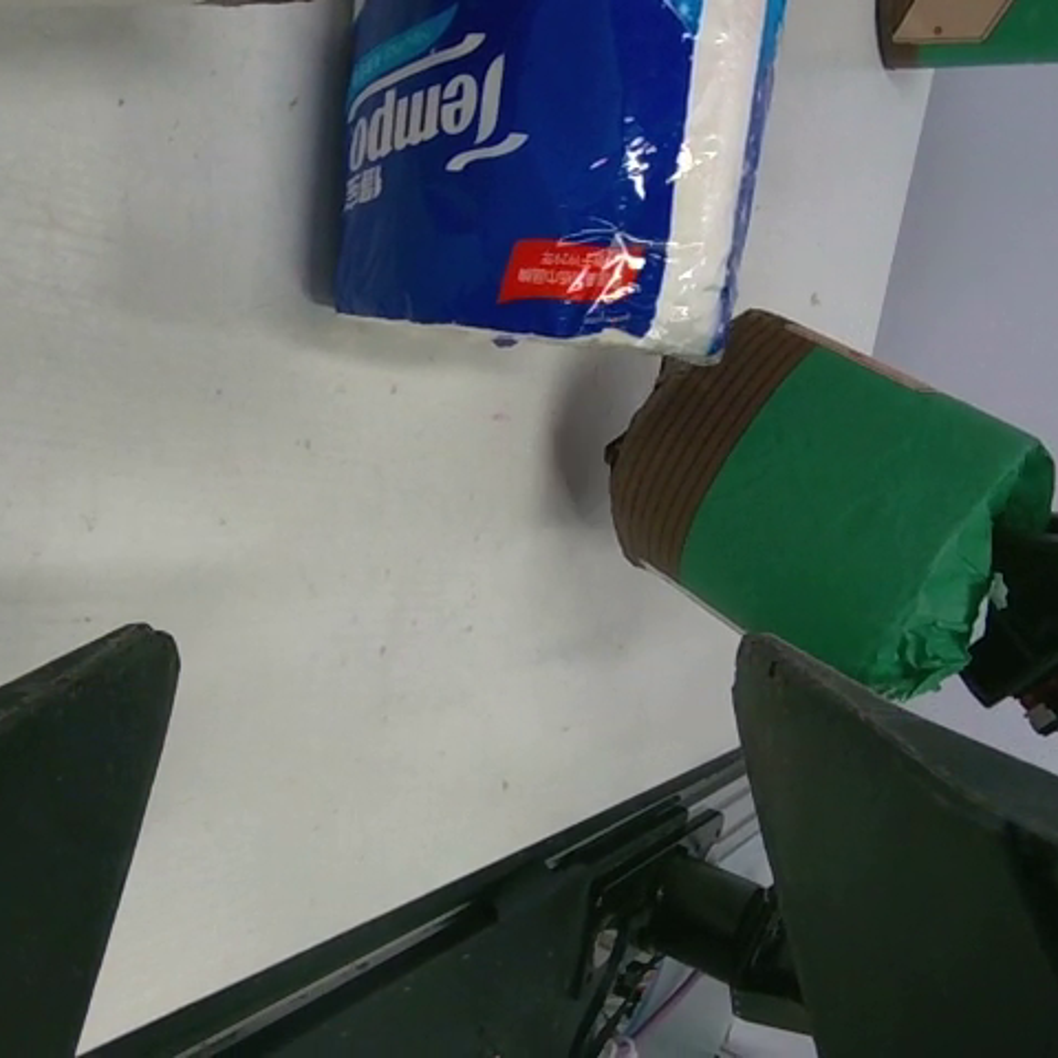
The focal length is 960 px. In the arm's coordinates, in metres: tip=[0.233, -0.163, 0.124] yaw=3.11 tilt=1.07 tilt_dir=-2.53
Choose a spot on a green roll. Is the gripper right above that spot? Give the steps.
Green roll: at (814, 483)
Going straight down, the gripper lands at: (28, 517)
Error right in the picture ≈ 0.218 m
Error up in the picture ≈ -0.023 m, after correcting for the viewing angle (in raw pixels, the point is above the landing spot)
Picture right, in the arm's axes = (cos(yaw), sin(yaw)) = (cos(3.11), sin(3.11)) = (-1.000, 0.032)
Picture up, in the arm's axes = (-sin(yaw), cos(yaw)) = (-0.032, -1.000)
Move = error right * picture right + error up * picture up = 0.218 * (-1.000, 0.032) + (-0.023) * (-0.032, -1.000) = (-0.217, 0.030) m
New position = tip + move = (0.233, -0.163) + (-0.217, 0.030) = (0.016, -0.133) m
Distance to move = sqrt((-0.217)^2 + 0.030^2) = 0.219 m
Lined up (within 0.02 m)? 0.219 >= 0.02, so no
